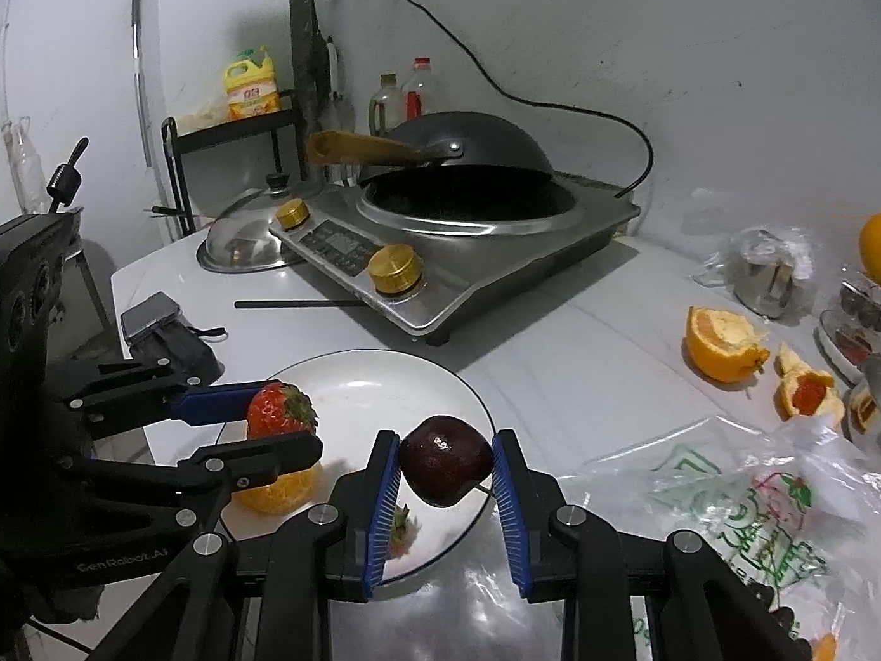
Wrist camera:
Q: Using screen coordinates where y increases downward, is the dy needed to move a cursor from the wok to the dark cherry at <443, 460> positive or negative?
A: positive
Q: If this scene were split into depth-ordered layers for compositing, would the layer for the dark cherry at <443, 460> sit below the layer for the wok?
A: no
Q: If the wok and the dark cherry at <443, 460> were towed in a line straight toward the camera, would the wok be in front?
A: no
